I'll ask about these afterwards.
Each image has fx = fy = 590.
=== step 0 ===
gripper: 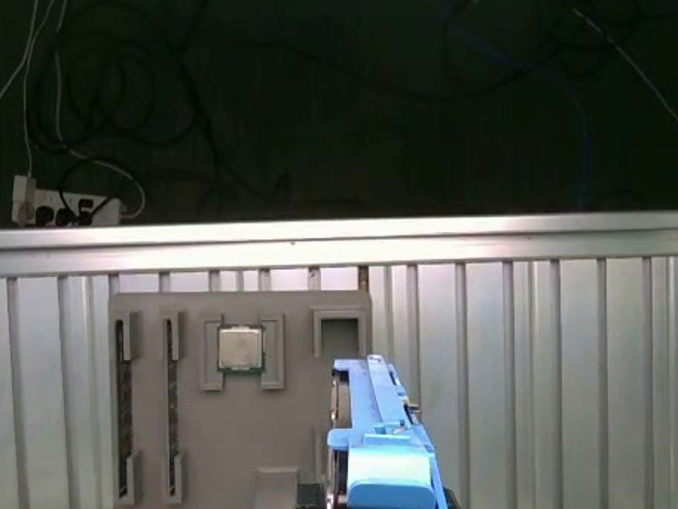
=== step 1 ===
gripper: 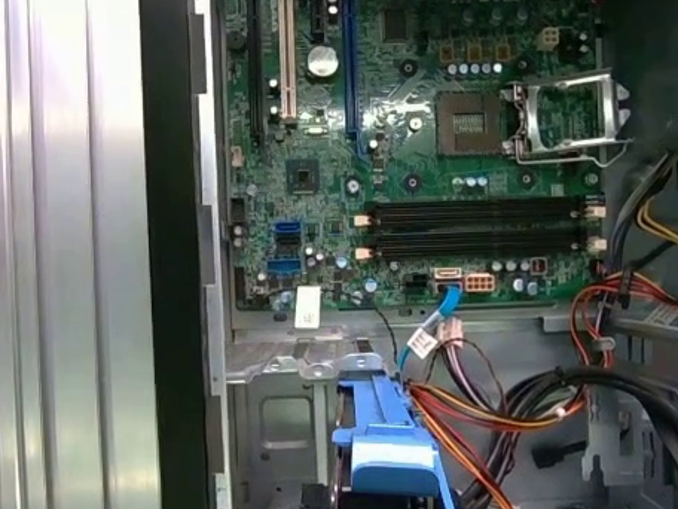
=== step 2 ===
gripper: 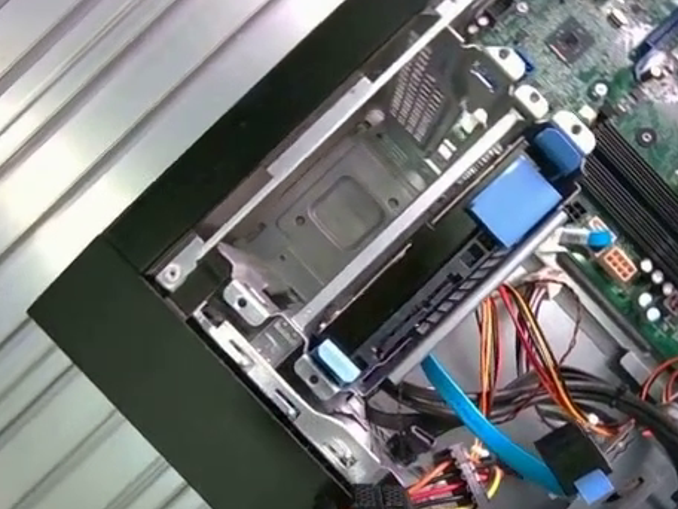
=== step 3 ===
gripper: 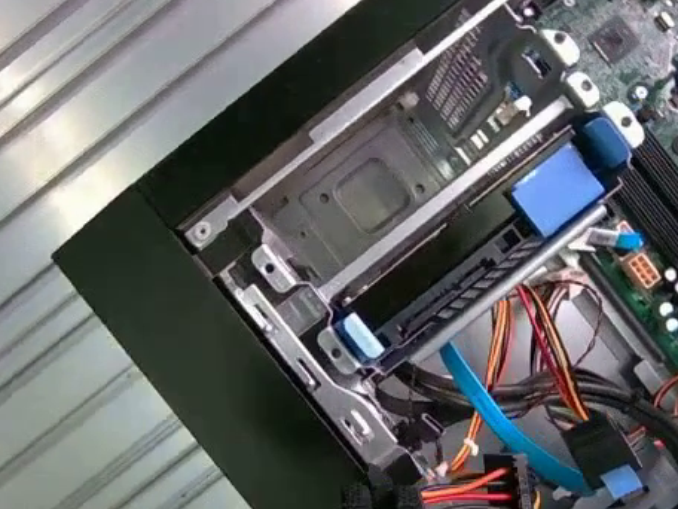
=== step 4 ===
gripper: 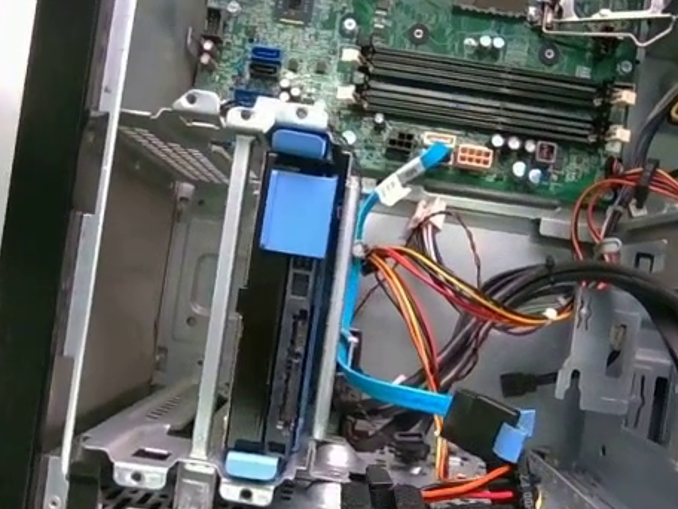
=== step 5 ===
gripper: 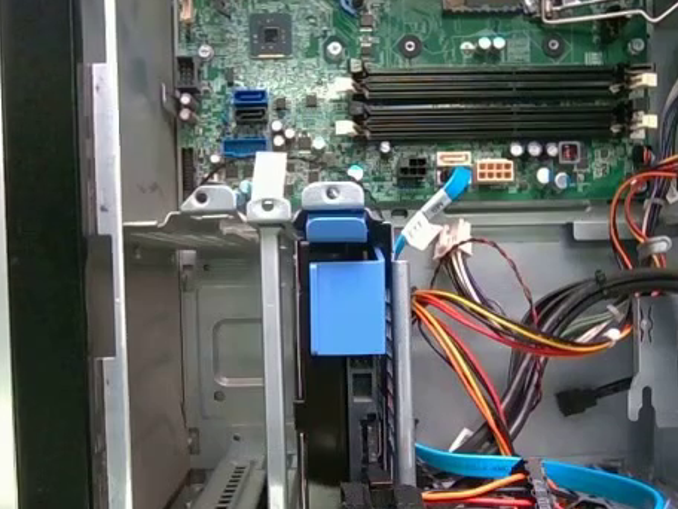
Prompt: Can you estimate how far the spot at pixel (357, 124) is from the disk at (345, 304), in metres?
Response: 0.159

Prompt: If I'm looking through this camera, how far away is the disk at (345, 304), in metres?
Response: 0.165

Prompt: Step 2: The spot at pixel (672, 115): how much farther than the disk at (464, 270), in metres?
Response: 0.141

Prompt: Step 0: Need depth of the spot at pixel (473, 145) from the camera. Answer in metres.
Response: 1.341

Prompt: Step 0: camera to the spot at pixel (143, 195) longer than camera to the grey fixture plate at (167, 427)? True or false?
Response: true

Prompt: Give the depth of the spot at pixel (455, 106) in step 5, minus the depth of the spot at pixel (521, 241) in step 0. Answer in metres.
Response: -0.180

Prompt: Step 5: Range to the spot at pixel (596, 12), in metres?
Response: 0.311

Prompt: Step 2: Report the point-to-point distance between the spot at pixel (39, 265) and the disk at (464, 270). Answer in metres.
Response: 0.283

